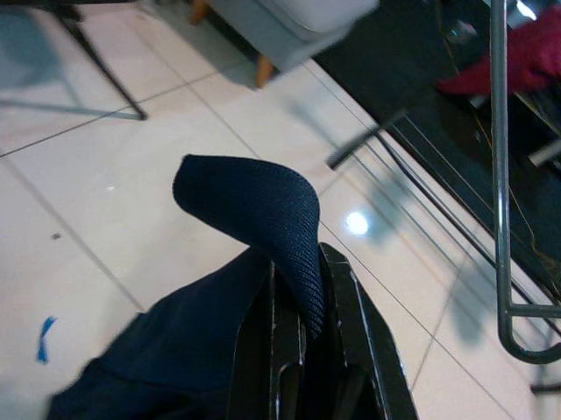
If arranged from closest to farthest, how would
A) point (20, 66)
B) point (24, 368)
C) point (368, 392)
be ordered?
point (368, 392) < point (24, 368) < point (20, 66)

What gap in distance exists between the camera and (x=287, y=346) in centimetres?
6.5

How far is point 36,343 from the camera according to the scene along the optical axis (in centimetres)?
64.5

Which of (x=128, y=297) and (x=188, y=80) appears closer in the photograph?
(x=128, y=297)

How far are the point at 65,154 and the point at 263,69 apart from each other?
2.184ft

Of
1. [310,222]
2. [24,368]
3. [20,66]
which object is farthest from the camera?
[20,66]

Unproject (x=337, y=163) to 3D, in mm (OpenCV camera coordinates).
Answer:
(186, -161, 1245)

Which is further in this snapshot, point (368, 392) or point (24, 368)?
point (24, 368)

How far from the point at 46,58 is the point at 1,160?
12.73 inches

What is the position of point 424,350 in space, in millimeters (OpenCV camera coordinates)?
(411, 412, 1036)

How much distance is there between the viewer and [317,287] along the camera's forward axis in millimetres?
75

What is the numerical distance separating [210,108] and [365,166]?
1.917 ft

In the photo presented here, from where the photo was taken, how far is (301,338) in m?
0.07

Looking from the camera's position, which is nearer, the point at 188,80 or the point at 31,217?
the point at 31,217

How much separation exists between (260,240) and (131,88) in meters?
1.07

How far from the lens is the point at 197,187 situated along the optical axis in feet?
0.30

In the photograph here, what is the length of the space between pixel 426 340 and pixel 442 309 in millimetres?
137

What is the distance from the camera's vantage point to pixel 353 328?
68 mm

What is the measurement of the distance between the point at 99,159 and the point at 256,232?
2.991 feet

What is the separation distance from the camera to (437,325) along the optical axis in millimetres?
1096

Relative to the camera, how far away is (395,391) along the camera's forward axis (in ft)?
0.21

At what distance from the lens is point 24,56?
899 millimetres

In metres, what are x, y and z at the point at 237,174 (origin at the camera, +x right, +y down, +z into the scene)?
(-0.011, -0.008, 0.087)
